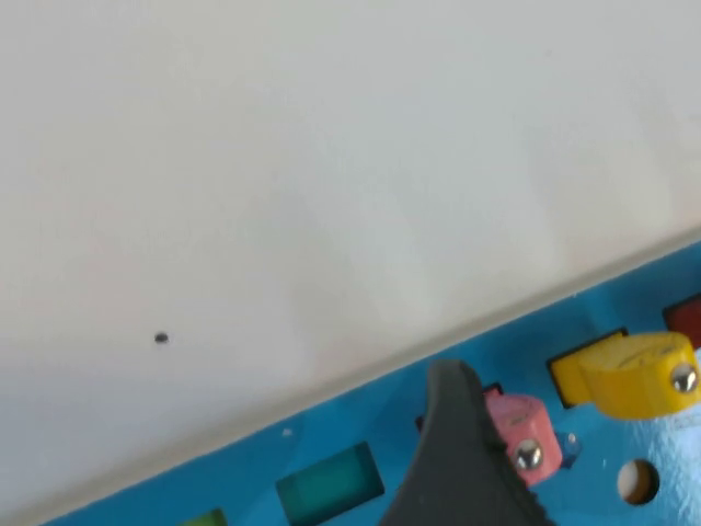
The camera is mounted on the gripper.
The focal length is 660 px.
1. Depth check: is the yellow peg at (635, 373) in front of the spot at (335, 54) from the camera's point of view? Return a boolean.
true
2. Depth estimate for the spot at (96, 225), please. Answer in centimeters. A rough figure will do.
~17 centimeters
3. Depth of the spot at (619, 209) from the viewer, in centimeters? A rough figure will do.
~19 centimeters
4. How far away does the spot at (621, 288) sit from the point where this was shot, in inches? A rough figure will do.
~7 inches
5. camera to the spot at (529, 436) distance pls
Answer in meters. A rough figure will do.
~0.14 meters
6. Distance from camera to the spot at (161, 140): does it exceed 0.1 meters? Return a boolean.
true
